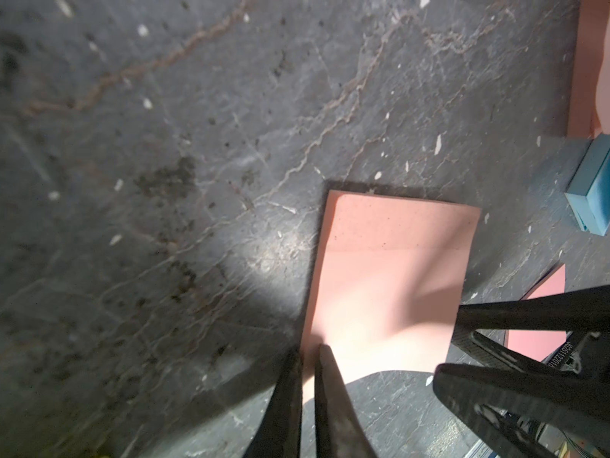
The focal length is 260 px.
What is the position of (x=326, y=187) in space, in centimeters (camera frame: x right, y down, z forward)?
(0.7, -1.2, 7.8)

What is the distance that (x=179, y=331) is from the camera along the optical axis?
0.229ft

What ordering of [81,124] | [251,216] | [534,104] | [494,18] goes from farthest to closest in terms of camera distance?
[534,104], [494,18], [251,216], [81,124]

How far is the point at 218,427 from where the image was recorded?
0.09m

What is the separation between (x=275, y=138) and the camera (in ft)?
0.22

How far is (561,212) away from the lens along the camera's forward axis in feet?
0.59

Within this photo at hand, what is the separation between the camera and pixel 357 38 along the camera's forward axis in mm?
68

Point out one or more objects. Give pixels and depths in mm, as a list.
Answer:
- top pink page [386,301]: 104 mm

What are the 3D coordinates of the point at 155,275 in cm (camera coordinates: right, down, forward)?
(-3.6, 1.0, 6.3)

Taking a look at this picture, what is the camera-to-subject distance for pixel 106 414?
6.8cm

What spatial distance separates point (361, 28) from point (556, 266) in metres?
0.25

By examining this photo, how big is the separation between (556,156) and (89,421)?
23.5 cm

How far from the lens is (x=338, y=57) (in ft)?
0.22

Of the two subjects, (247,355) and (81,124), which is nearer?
(81,124)

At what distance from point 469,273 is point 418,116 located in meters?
0.09

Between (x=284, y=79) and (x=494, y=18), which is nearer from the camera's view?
(x=284, y=79)

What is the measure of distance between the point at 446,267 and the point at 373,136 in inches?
2.77

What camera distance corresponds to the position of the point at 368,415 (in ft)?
0.43
